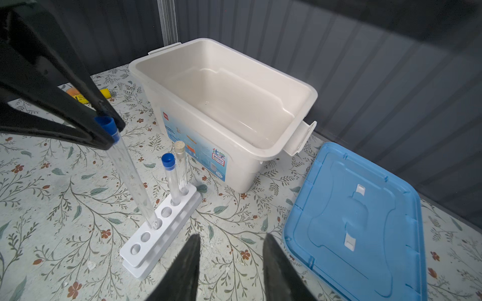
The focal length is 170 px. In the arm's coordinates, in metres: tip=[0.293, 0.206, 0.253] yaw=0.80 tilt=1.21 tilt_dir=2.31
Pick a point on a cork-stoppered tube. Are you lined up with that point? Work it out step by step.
Cork-stoppered tube: pixel (181, 167)
Going straight down, the gripper lands at: (209, 288)
Gap right in the picture: about -0.058 m
Gap up in the picture: about 0.126 m
Picture right, in the arm's axes = (cos(yaw), sin(yaw)) = (cos(0.80), sin(0.80)) = (0.697, 0.717)
Picture up, in the arm's axes = (-sin(yaw), cos(yaw)) = (-0.717, 0.697)
Move = gap right * picture right + gap up * picture up = -0.058 * (0.697, 0.717) + 0.126 * (-0.717, 0.697) = (-0.131, 0.046) m
New position = tip + move = (0.293, 0.206) + (-0.131, 0.046) = (0.162, 0.252) m
Distance to move = sqrt((-0.131)^2 + 0.046^2) = 0.139 m
Lined up (within 0.02 m)? 0.139 >= 0.02, so no
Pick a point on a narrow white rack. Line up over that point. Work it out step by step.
Narrow white rack: pixel (159, 234)
Going straight down, the gripper lands at: (209, 288)
Gap right in the picture: about -0.085 m
Gap up in the picture: about 0.059 m
Picture right, in the arm's axes = (cos(yaw), sin(yaw)) = (cos(0.80), sin(0.80)) = (0.697, 0.717)
Picture up, in the arm's axes = (-sin(yaw), cos(yaw)) = (-0.717, 0.697)
Move = gap right * picture right + gap up * picture up = -0.085 * (0.697, 0.717) + 0.059 * (-0.717, 0.697) = (-0.102, -0.020) m
New position = tip + move = (0.293, 0.206) + (-0.102, -0.020) = (0.191, 0.186) m
Distance to move = sqrt((-0.102)^2 + (-0.020)^2) = 0.104 m
Lined up already (within 0.02 m)? 0.104 >= 0.02, so no
